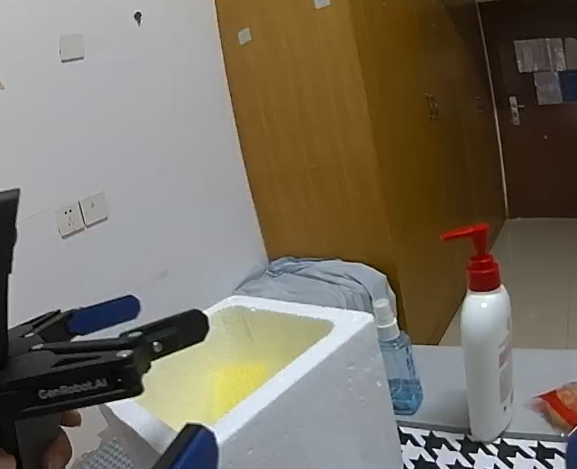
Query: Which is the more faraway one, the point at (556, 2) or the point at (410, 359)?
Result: The point at (556, 2) is the more distant one.
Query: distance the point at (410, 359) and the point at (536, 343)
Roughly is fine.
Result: The distance is about 5 feet.
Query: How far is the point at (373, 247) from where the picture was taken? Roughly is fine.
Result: The depth is 5 feet.
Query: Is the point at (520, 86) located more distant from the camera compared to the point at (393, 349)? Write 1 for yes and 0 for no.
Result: 1
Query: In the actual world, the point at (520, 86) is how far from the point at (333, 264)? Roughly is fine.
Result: It comes to 9 feet.
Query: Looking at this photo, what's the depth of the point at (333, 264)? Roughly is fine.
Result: Approximately 5 feet.
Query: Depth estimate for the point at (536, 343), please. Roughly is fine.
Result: Approximately 5 feet.
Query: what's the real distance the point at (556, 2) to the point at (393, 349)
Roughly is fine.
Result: Looks like 12 feet.
